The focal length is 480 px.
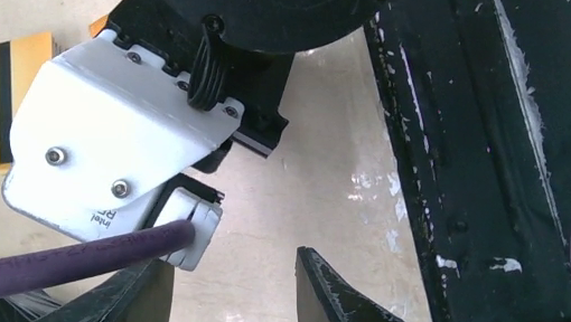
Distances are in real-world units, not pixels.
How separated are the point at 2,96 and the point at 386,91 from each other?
255 millimetres

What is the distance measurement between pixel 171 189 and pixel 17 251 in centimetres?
27.0

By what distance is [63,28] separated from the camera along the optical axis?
349 millimetres

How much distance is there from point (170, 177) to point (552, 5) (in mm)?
218

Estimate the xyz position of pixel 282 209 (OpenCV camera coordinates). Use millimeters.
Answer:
(-2, 29, 289)

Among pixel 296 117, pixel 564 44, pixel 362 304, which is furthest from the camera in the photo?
pixel 296 117

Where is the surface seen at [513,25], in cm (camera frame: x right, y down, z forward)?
(11.7, -7.0, 25.4)

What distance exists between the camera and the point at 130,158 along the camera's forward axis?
0.13 m

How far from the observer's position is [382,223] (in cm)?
27.2

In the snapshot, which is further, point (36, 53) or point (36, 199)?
point (36, 53)

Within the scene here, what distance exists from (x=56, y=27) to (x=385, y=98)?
0.810 ft

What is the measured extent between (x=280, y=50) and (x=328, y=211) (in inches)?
7.25

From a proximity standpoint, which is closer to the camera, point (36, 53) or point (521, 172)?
point (521, 172)

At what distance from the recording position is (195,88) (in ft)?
0.54

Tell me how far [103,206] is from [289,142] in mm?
168

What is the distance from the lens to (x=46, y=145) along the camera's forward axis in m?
0.13

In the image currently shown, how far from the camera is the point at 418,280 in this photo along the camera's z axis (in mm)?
264

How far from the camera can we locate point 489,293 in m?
0.25

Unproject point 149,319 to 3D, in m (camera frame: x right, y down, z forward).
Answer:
(-0.031, 0.036, 0.106)

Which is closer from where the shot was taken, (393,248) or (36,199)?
(36,199)

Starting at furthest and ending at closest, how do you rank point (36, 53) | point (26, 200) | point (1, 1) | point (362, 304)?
point (1, 1), point (36, 53), point (26, 200), point (362, 304)

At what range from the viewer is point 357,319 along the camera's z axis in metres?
0.09

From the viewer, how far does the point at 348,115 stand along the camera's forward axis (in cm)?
28.3
